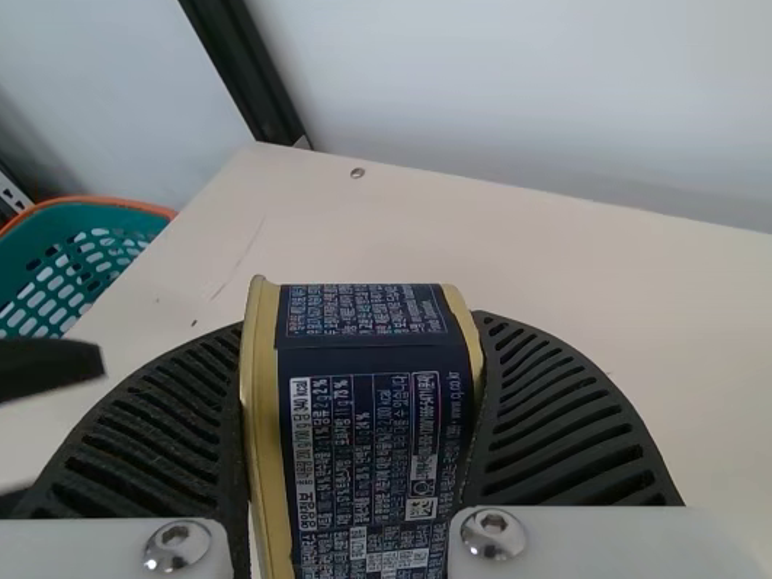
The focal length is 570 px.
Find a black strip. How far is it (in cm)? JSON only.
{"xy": [211, 0], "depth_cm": 50.8}
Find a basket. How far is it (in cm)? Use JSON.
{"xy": [37, 280], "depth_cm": 77.2}
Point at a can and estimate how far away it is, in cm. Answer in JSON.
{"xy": [359, 374], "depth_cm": 10.1}
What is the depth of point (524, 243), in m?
0.449
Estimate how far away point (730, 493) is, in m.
0.302
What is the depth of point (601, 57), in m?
0.404
